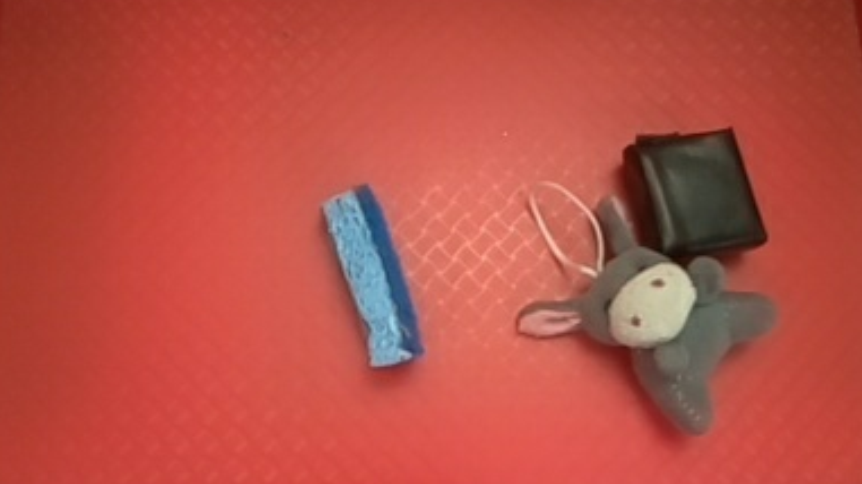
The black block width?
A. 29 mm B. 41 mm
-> B.
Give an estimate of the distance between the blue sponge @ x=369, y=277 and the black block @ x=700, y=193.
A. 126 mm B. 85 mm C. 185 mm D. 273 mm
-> A.
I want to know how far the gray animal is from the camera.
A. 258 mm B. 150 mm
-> A.
